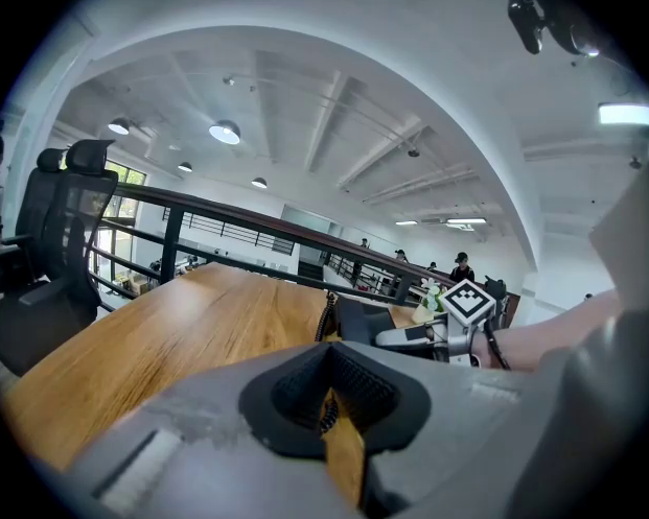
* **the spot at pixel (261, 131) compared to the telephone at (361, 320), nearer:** The telephone at (361, 320).
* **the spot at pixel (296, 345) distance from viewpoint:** 0.27 meters.
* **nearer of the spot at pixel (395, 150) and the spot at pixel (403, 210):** The spot at pixel (395, 150).
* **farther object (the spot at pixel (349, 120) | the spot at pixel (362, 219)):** The spot at pixel (362, 219).
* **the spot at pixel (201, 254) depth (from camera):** 0.61 meters.
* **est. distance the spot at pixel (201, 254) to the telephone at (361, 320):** 0.73 meters.
